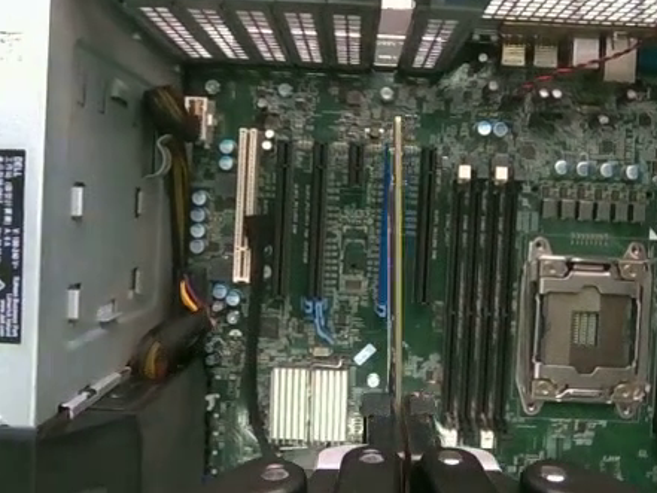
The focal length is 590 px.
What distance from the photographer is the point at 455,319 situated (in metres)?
0.334

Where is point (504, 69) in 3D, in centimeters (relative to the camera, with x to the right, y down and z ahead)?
(9.9, -10.0, 32.0)

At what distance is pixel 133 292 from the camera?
0.286 metres

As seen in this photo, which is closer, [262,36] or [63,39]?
[63,39]

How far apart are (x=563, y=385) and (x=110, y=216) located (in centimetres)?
25.9

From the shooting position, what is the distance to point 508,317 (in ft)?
1.091

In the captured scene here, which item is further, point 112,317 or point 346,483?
point 112,317

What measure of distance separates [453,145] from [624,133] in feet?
0.328

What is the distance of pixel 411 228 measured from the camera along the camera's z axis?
33.5 cm

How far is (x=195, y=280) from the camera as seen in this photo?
32.3 centimetres

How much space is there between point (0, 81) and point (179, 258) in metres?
0.158

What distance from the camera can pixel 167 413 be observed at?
265mm

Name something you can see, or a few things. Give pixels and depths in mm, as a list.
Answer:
- green motherboard (589, 173): 328 mm

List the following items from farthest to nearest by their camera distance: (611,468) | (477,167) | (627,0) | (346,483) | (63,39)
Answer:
(611,468)
(477,167)
(627,0)
(63,39)
(346,483)

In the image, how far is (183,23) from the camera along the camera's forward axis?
0.261 m

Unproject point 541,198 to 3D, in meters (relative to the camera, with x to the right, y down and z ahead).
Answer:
(0.123, -0.027, 0.330)

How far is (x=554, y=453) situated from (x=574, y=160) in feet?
0.562

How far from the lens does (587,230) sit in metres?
0.331
